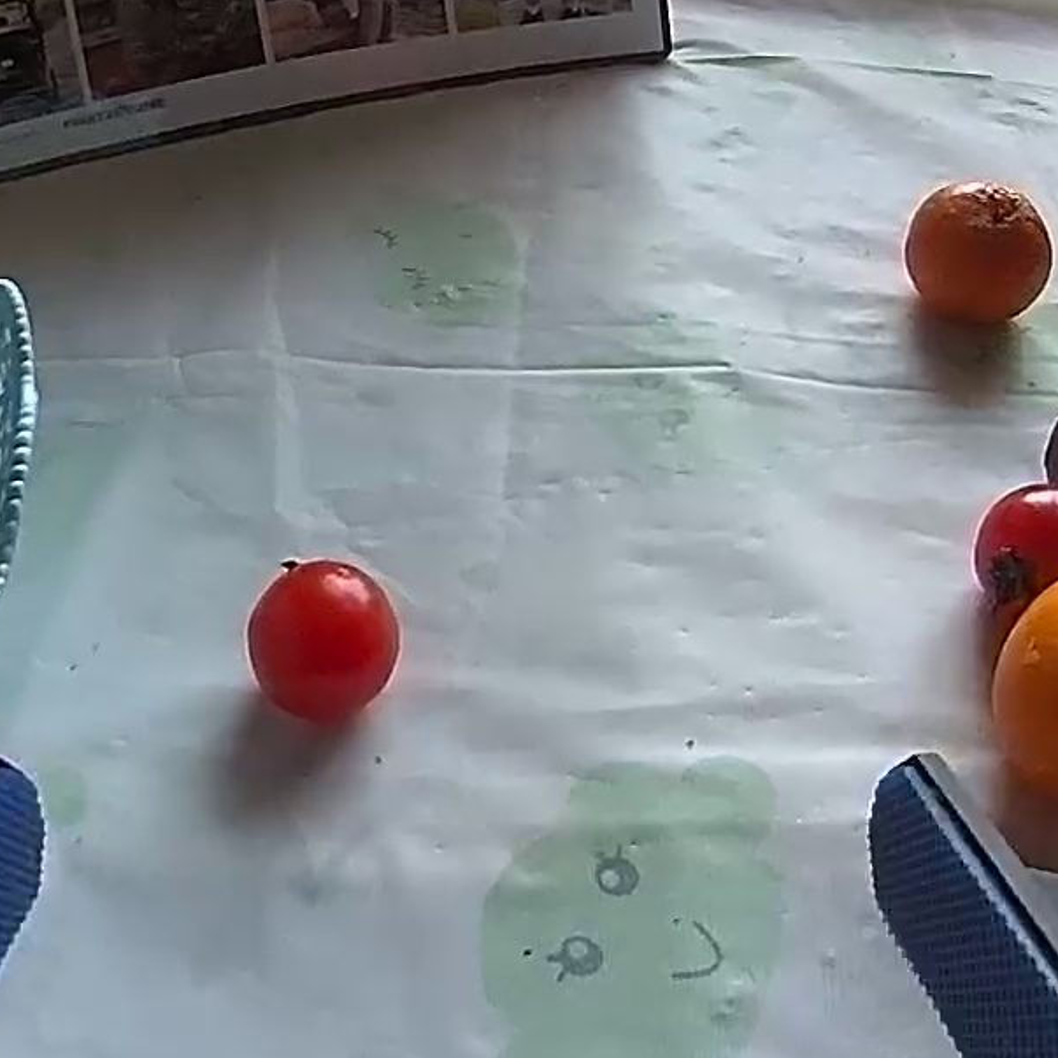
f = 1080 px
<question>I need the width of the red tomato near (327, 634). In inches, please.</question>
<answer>1.0</answer>
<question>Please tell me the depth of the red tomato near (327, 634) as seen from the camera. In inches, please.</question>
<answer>6.9</answer>
